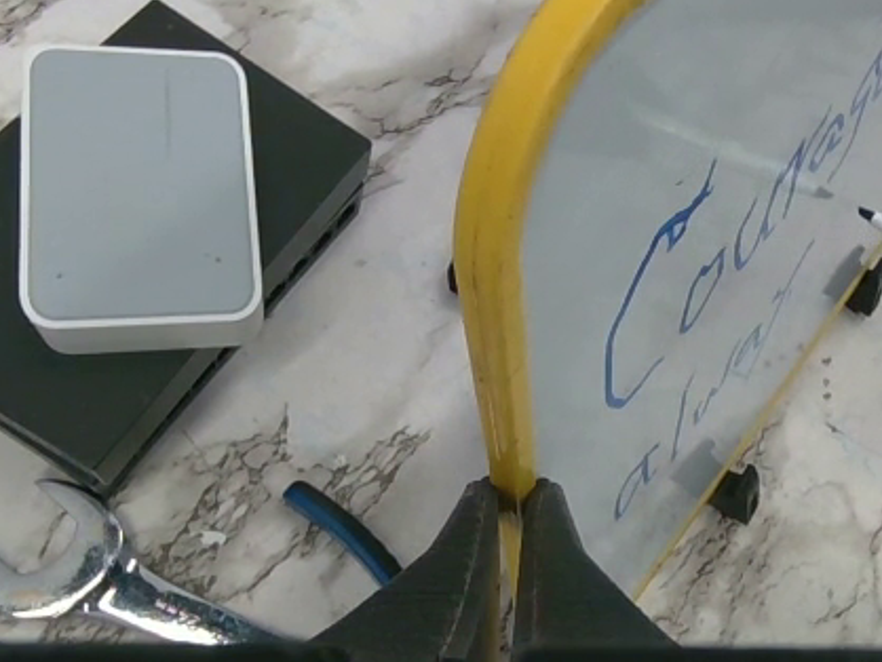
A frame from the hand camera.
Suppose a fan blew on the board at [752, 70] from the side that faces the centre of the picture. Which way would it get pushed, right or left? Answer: Right
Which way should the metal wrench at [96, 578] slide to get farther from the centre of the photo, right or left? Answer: Left
